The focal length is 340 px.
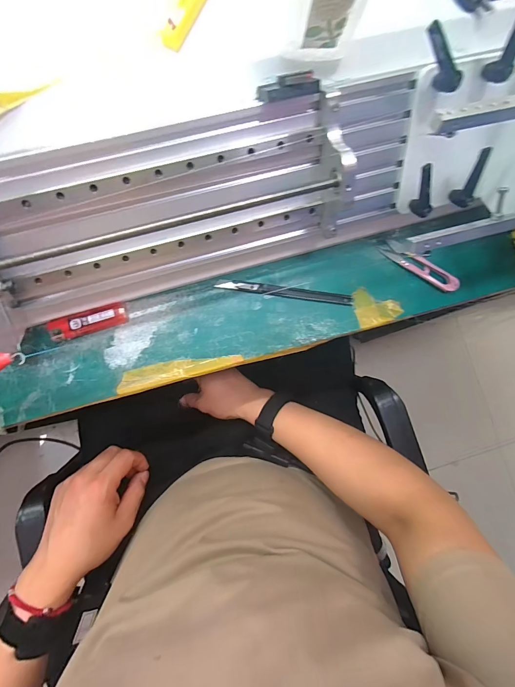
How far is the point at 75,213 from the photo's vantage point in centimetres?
27.3

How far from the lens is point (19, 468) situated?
0.995 meters

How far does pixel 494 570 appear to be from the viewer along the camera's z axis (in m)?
0.271

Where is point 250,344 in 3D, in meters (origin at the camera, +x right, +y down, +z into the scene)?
(-0.007, 0.001, 0.368)

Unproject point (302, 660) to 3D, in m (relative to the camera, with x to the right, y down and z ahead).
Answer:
(0.025, 0.178, 0.192)

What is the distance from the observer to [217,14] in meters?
0.262

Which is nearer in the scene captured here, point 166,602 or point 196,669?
point 196,669

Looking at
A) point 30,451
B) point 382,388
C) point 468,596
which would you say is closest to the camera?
point 468,596

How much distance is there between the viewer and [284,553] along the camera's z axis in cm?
31.3

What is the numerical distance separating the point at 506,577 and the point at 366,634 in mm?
136

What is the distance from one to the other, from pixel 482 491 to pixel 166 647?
1313 millimetres

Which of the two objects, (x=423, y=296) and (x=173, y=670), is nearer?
(x=173, y=670)

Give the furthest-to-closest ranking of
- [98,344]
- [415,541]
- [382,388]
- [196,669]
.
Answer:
[382,388], [98,344], [415,541], [196,669]

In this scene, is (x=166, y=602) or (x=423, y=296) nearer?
(x=166, y=602)

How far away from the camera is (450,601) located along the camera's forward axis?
250mm

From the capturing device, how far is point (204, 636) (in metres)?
0.223

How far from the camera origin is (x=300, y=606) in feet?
0.774

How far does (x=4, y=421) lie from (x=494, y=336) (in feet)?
4.080

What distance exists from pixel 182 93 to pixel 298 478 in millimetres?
421

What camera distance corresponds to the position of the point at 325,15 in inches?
8.81

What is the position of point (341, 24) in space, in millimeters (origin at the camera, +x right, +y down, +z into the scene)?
(57, -217, 232)

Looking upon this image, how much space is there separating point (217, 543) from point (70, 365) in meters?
0.229

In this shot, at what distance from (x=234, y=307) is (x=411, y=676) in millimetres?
307
